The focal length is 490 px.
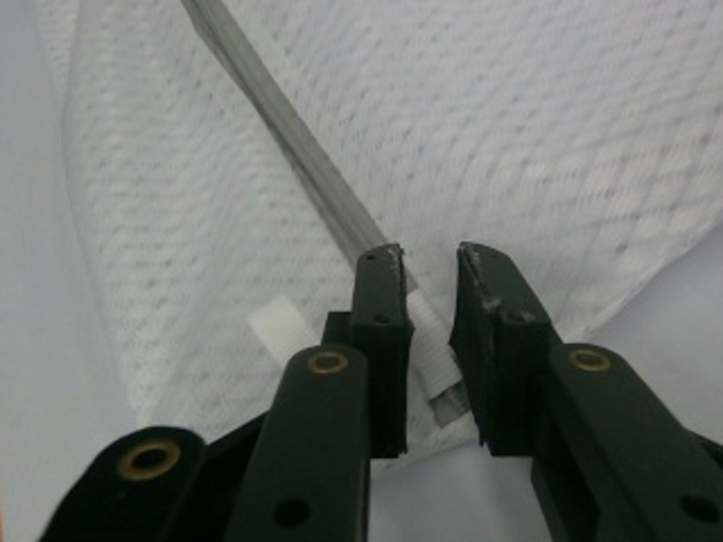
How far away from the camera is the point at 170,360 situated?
12.6 cm

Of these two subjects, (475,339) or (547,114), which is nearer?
(475,339)

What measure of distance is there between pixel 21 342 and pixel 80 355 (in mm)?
27

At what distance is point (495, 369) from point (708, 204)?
0.187 ft

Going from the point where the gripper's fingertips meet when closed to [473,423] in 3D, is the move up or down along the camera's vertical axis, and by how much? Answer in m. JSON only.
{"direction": "down", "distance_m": 0.022}

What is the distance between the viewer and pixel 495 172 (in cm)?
11.0

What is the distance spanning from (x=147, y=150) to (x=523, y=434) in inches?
6.17

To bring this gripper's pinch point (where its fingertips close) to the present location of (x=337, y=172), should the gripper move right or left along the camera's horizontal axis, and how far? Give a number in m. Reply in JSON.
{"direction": "left", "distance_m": 0.024}

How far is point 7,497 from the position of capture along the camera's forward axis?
0.145m

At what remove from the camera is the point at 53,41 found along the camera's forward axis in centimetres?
23.6

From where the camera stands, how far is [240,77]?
17.6 centimetres

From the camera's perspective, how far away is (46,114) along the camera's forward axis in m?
0.214

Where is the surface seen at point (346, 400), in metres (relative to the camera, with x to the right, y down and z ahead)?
(-0.002, 0.017, 0.063)

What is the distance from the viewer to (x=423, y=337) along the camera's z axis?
101mm

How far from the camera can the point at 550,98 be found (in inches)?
4.58

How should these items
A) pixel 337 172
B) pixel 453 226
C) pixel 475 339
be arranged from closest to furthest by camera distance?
pixel 475 339 → pixel 453 226 → pixel 337 172

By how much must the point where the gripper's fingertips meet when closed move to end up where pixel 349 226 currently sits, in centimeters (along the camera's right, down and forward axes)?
(-2.1, -1.8, 1.4)

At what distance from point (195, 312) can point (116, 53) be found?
0.131 m

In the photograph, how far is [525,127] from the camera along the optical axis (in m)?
0.114

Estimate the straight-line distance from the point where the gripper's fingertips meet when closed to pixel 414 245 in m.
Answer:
0.014

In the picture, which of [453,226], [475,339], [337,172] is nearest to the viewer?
[475,339]

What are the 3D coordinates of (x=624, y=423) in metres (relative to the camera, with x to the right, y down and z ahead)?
(0.030, 0.017, 0.053)

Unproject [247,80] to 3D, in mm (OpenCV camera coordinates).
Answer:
(-39, -66, 174)

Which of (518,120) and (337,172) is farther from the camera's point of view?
(337,172)

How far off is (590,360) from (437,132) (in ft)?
0.256

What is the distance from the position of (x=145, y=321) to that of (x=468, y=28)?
0.124 metres

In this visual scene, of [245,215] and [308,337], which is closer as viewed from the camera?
[308,337]
